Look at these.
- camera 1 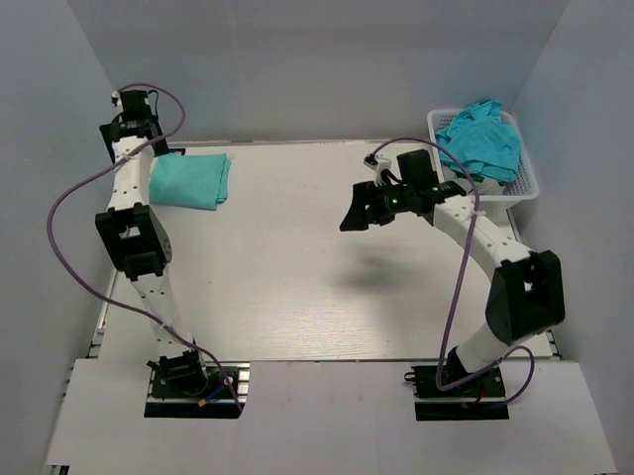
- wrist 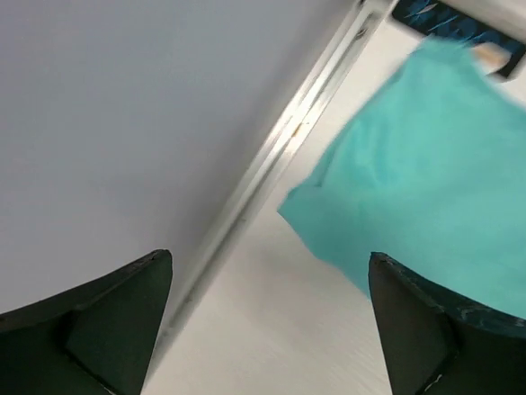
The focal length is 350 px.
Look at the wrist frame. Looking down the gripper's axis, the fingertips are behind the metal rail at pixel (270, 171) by sixteen centimetres.
